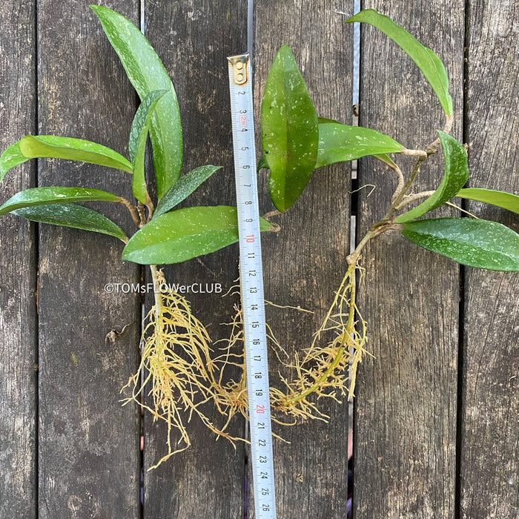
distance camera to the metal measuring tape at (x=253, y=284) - 388 mm
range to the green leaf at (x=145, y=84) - 390 mm
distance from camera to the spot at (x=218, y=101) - 421 mm
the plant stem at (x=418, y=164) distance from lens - 376 mm
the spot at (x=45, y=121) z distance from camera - 424 mm
